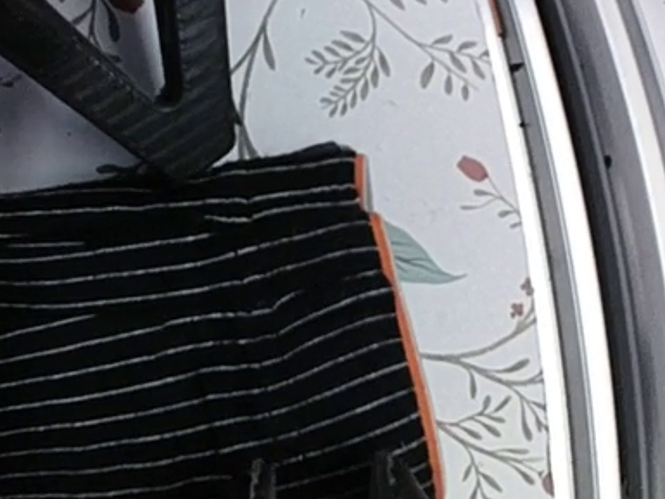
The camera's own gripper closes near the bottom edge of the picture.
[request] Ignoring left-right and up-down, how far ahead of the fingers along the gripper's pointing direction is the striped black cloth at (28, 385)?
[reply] 2.3 centimeters
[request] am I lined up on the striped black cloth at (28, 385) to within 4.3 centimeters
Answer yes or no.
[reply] no
